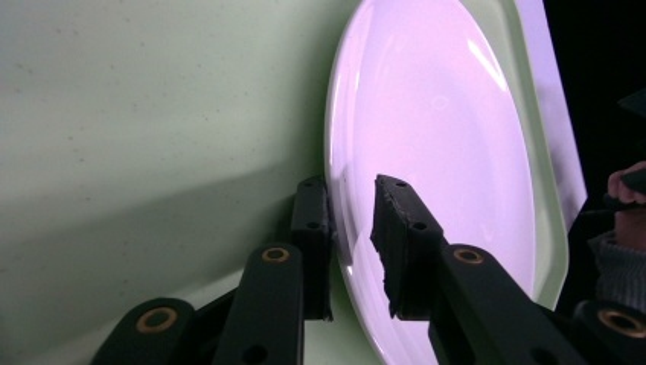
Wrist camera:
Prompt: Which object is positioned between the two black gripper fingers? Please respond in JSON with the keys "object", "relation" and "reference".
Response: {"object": "rim of the plate", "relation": "between", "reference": "black gripper fingers"}

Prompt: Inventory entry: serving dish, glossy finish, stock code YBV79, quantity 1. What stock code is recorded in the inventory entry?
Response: YBV79

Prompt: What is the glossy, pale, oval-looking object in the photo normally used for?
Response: It is normally used for holding and serving food.

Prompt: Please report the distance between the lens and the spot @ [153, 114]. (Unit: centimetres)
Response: 8.7 centimeters

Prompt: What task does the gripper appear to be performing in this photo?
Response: Grasping a plate by its rim

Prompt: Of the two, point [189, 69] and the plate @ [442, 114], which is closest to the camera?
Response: point [189, 69]

